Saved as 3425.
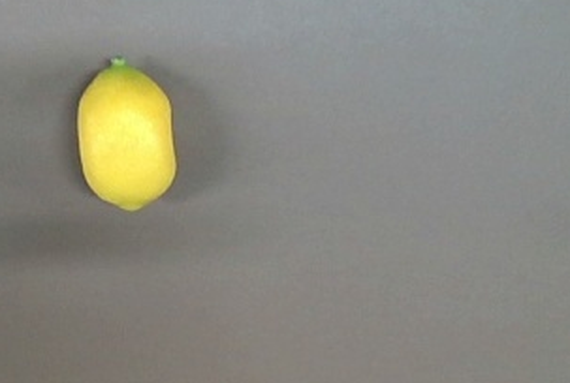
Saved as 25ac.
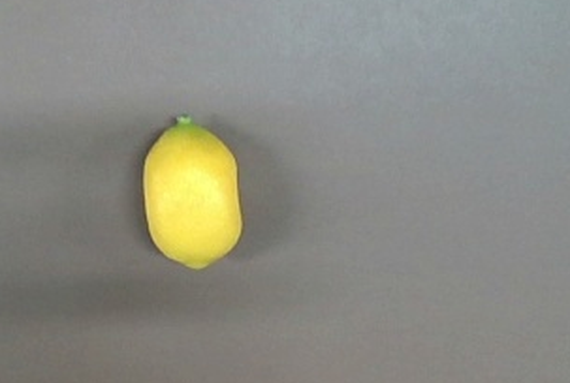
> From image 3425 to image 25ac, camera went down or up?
Up.
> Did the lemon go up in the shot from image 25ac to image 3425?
Yes.
